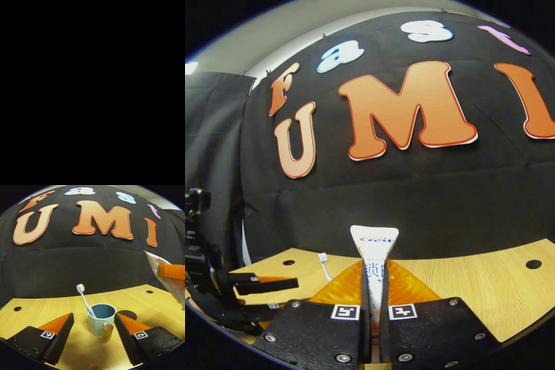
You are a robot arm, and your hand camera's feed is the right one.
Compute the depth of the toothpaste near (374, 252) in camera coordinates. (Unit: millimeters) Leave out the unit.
132
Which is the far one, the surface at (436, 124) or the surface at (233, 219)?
surface at (233, 219)
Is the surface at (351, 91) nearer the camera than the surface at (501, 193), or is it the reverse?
surface at (501, 193)
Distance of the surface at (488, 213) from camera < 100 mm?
no
